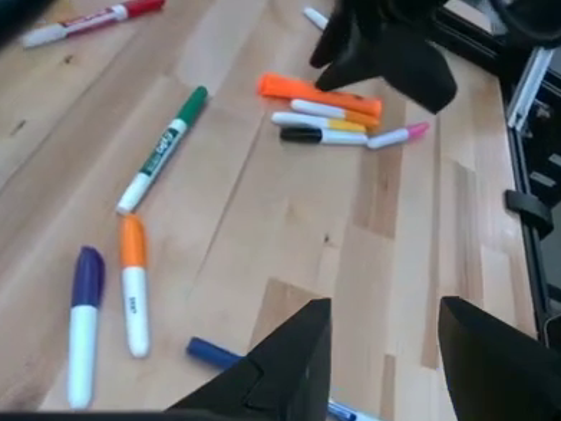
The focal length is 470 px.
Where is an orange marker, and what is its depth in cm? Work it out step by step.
Pixel: (281, 86)
Endpoints: (260, 82), (382, 106)
Span in pixels = sqrt((382 - 260)^2 + (106 - 82)^2) = 124 px
True span ≈ 11.9 cm
Distance = focal length * true span / span in pixels = 470 * 11.9 / 124 = 45.1 cm
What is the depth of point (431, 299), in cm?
36.4
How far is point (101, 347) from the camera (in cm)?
24.4
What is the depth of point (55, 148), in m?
0.30
